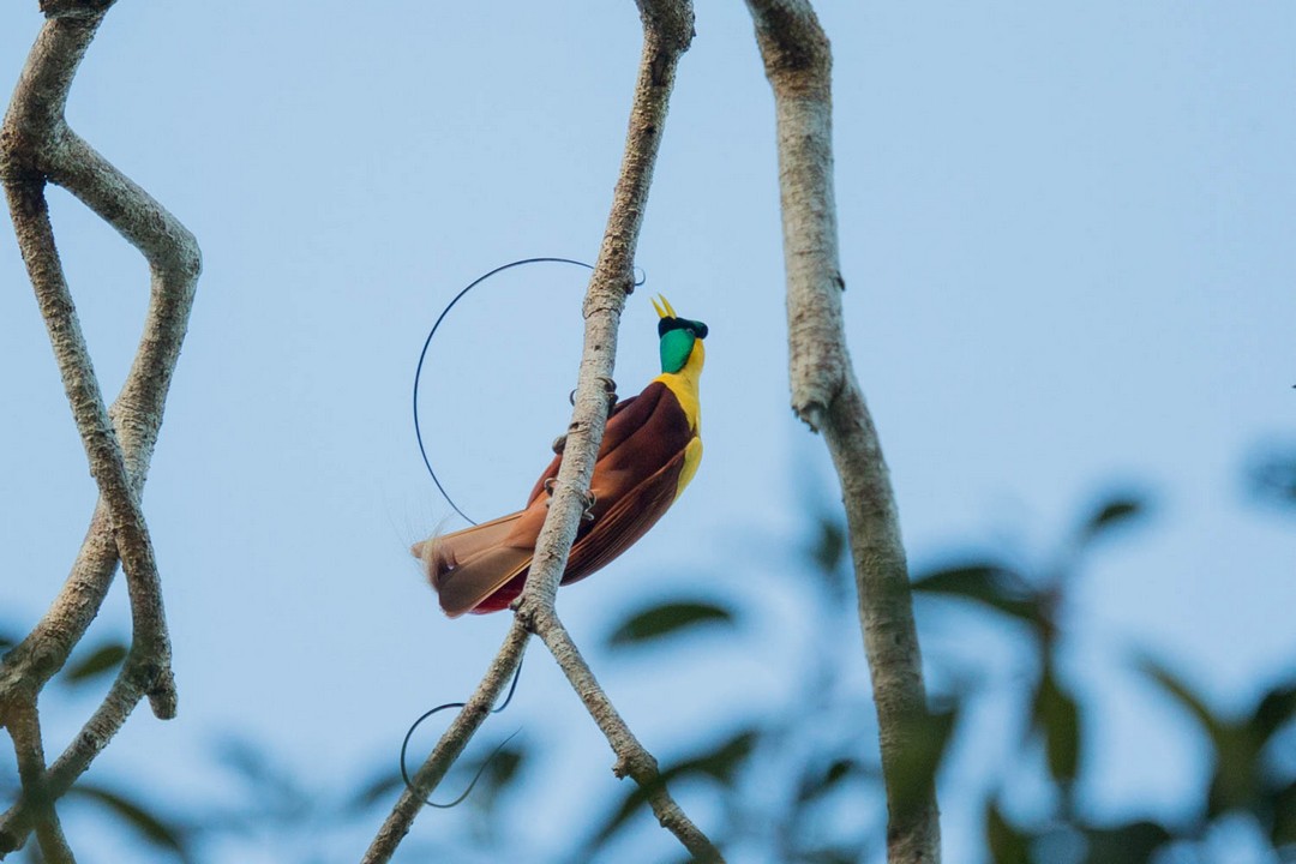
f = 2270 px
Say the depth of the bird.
1.43 m.
